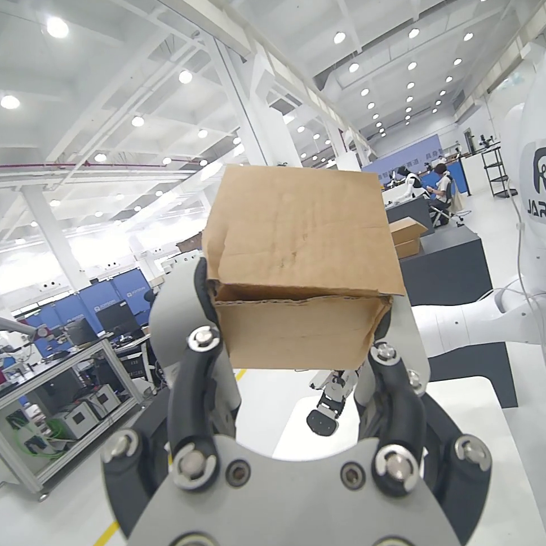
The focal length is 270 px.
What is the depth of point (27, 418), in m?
2.229
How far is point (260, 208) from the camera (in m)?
0.122
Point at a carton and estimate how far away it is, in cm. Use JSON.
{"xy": [298, 267], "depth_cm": 10.4}
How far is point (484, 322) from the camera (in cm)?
49.2
